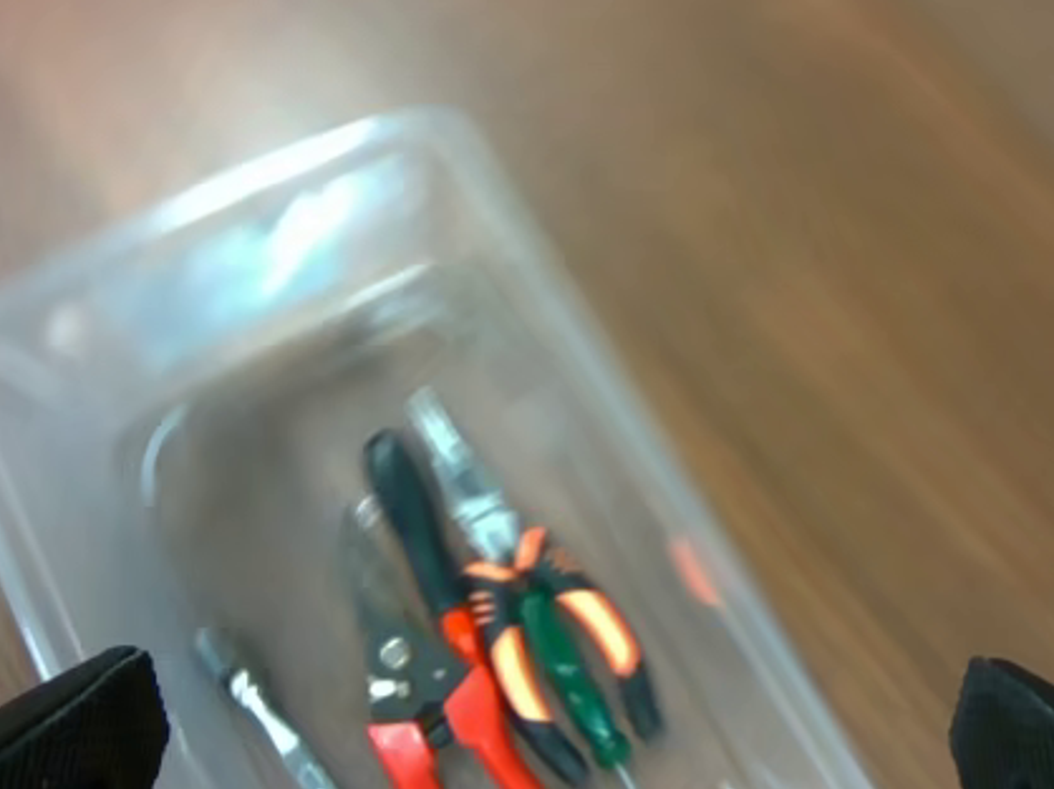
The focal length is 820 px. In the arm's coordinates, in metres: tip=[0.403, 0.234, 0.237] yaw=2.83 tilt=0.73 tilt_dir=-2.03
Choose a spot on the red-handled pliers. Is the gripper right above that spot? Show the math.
Red-handled pliers: pixel (432, 694)
Going straight down, the gripper lands at: (478, 656)
Gap right in the picture ≈ -0.017 m
Gap up in the picture ≈ -0.015 m
Picture right, in the arm's axes = (cos(yaw), sin(yaw)) = (cos(2.83), sin(2.83)) = (-0.952, 0.307)
Picture up, in the arm's axes = (-sin(yaw), cos(yaw)) = (-0.307, -0.952)
Move = gap right × picture right + gap up × picture up = -0.017 × (-0.952, 0.307) + (-0.015) × (-0.307, -0.952) = (0.021, 0.009) m
New position = tip + move = (0.403, 0.234) + (0.021, 0.009) = (0.424, 0.243) m
Distance to move = √(0.021² + 0.009²) = 0.023 m
Lined up (within 0.02 m)? 0.023 ≥ 0.02, so no
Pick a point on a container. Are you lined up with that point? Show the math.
Container: pixel (165, 384)
Going straight down, the gripper lands at: (478, 656)
Gap right in the picture ≈ -0.136 m
Gap up in the picture ≈ 0.107 m
Picture right, in the arm's axes = (cos(yaw), sin(yaw)) = (cos(2.83), sin(2.83)) = (-0.952, 0.307)
Picture up, in the arm's axes = (-sin(yaw), cos(yaw)) = (-0.307, -0.952)
Move = gap right × picture right + gap up × picture up = -0.136 × (-0.952, 0.307) + 0.107 × (-0.307, -0.952) = (0.097, -0.144) m
New position = tip + move = (0.403, 0.234) + (0.097, -0.144) = (0.500, 0.090) m
Distance to move = √(0.097² + (-0.144)²) = 0.174 m
Lined up (within 0.02 m)? 0.174 ≥ 0.02, so no
